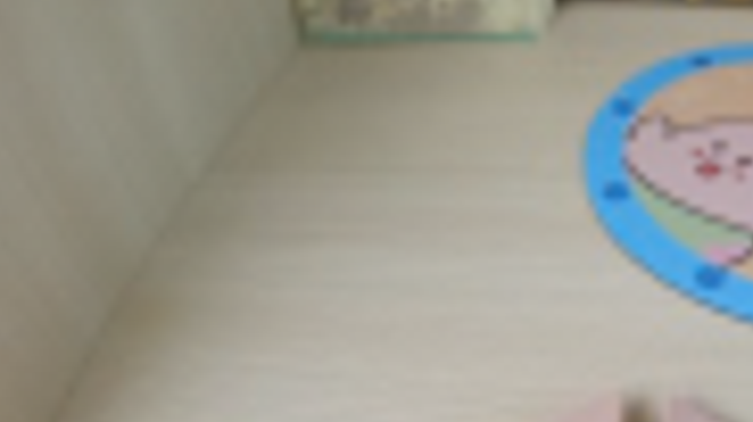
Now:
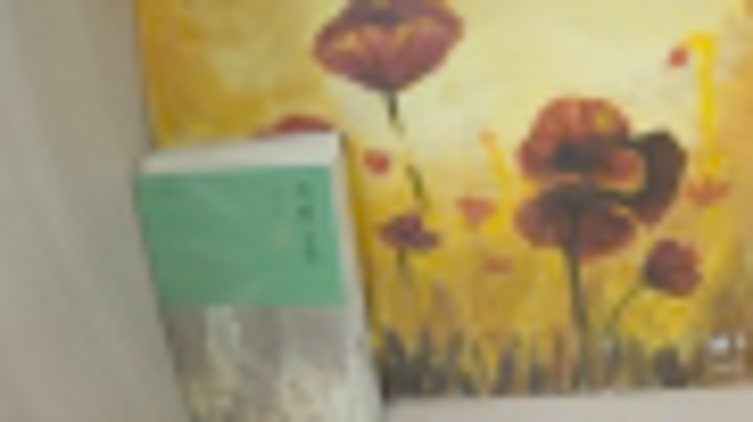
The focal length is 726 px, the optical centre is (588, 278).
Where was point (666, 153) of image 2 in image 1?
out of view
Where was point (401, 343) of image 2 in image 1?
out of view
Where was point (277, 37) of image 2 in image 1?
out of view
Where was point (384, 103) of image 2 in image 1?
out of view
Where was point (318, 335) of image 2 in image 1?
out of view
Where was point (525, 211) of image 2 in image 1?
out of view
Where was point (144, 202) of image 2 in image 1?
out of view
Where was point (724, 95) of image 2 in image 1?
out of view
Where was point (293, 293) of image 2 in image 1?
out of view
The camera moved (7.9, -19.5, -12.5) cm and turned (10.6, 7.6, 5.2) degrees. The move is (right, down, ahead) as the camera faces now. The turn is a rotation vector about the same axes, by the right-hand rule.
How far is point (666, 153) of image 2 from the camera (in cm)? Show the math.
In image 1: out of view, so can't triangulate
Estimated depth: about 51.1 cm
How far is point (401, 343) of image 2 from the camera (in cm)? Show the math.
In image 1: out of view, so can't triangulate
Estimated depth: about 57.1 cm
